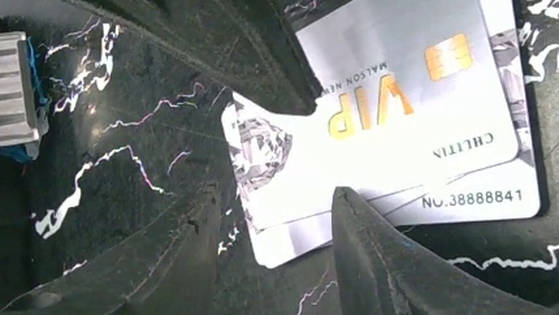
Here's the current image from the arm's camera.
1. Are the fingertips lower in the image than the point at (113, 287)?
no
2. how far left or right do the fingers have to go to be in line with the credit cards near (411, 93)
0.035 metres right
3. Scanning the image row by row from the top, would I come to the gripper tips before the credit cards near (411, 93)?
no
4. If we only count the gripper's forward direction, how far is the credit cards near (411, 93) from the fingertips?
0.017 metres
